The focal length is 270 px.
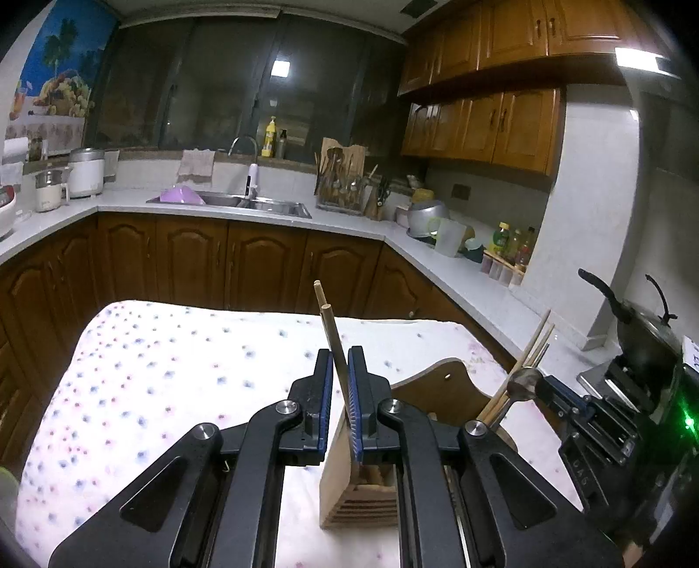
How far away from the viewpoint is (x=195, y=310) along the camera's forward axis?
45.6 cm

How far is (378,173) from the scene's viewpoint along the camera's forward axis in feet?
4.837

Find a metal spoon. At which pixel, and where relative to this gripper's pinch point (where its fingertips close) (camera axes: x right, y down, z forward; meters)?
(524,382), offset (0.160, 0.047, 0.047)

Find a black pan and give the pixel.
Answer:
[634, 323]

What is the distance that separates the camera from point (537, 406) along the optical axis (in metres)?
0.389

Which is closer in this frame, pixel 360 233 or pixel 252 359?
pixel 252 359

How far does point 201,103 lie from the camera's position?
1.328 m

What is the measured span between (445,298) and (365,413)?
0.780 metres

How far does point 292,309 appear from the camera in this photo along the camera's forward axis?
1.319 metres

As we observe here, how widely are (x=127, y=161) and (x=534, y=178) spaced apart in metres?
2.205

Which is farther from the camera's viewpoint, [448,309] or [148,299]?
[148,299]

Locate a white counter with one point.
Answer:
(350, 223)

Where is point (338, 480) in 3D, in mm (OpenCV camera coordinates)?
(2, 142, 162)

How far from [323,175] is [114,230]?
1144mm

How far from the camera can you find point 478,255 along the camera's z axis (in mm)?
1170

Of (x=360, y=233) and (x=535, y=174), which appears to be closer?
(x=535, y=174)

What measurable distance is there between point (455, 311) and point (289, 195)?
1.226 m

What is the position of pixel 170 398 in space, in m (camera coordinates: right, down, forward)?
(-0.214, 0.142, 0.278)

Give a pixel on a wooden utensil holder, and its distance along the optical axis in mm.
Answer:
[358, 494], 142 mm

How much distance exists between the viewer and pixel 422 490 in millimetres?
44

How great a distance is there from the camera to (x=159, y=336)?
1.221 ft
